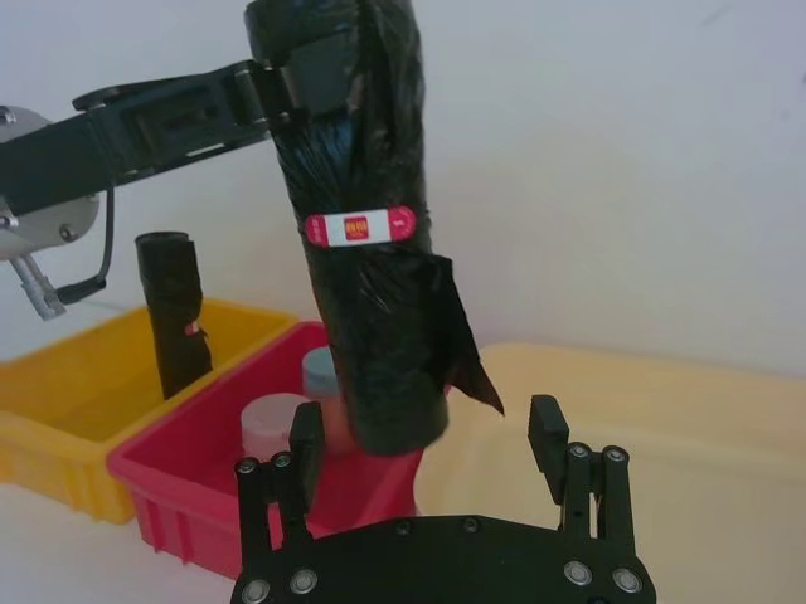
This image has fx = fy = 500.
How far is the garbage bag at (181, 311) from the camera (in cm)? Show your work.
True size: about 4.2 cm
Opposite edges: (151, 317), (200, 308)
Size in the image = sqrt((200 - 151)^2 + (317 - 308)^2) = 50 px
Depth = focal length * true size / size in the image = 500 * 4.2 / 50 = 42.0 cm
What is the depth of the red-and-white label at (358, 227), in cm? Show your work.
True size: about 3.6 cm
Opposite edges: (306, 233), (415, 222)
Size in the image = sqrt((415 - 306)^2 + (233 - 222)^2) = 110 px
Depth = focal length * true size / size in the image = 500 * 3.6 / 110 = 16.4 cm
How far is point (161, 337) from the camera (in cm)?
44.4
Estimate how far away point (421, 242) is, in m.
0.16
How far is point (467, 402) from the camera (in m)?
0.43
